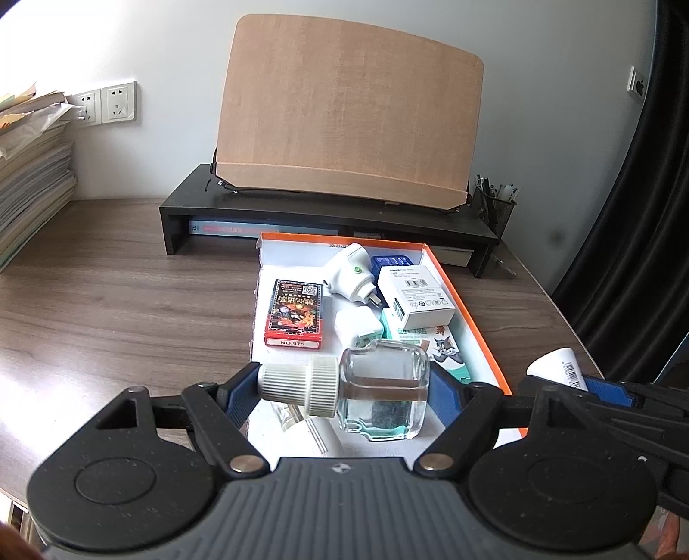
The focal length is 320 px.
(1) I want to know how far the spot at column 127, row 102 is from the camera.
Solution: 42.5 cm.
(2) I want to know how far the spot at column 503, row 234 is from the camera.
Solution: 69.5 cm.
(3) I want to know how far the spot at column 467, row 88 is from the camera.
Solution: 40.0 cm.
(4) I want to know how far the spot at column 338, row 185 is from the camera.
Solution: 43.4 cm.
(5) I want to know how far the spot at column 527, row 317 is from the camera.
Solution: 43.1 cm.
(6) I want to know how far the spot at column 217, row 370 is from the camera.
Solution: 28.5 cm.
